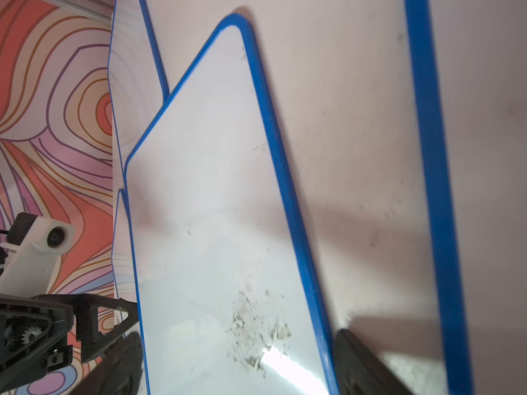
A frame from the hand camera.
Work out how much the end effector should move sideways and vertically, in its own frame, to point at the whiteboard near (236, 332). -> Shift 0.004 m left and 0.057 m down.
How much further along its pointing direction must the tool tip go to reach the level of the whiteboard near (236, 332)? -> About 0.049 m, forward only.
